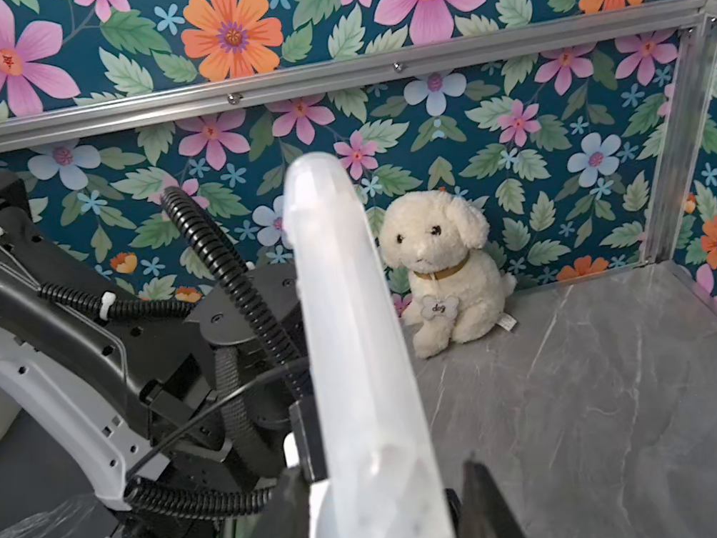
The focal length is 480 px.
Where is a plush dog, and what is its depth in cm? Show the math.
Pixel: (431, 238)
Edge pixels: (418, 191), (474, 339)
Apparent size = sqrt((474 - 418)**2 + (339 - 191)**2) = 158 px
Physical size ~ 22.3 cm
Distance = focal length * physical size / apparent size = 480 * 22.3 / 158 = 67.7 cm
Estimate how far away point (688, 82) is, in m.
0.688
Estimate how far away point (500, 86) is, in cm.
67.2
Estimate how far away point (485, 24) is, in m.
0.622
